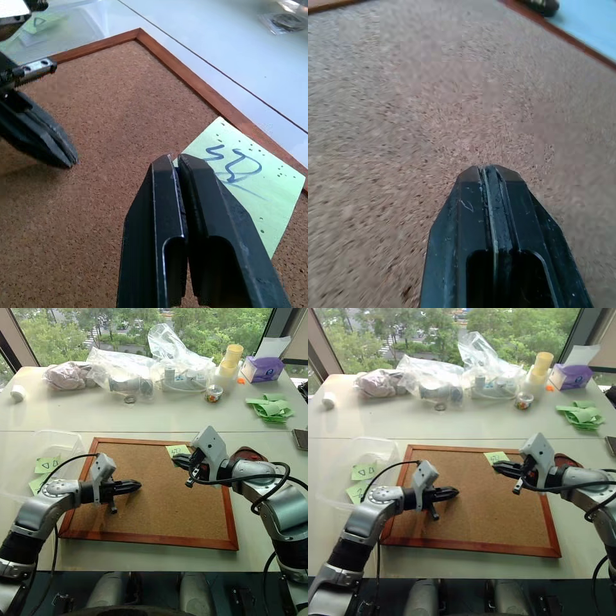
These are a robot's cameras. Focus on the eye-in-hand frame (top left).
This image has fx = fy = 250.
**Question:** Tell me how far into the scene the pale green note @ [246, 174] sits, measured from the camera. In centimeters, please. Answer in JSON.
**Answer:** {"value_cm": 20.7}

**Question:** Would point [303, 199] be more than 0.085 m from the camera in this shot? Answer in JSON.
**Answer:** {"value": true}

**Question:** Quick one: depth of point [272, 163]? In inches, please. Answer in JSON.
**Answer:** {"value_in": 8.4}

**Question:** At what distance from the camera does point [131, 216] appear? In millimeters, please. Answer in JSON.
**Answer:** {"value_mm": 69}

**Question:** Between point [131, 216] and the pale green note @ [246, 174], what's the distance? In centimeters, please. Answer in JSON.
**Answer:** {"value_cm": 16.0}

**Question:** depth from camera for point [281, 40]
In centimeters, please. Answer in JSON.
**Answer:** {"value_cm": 35.4}

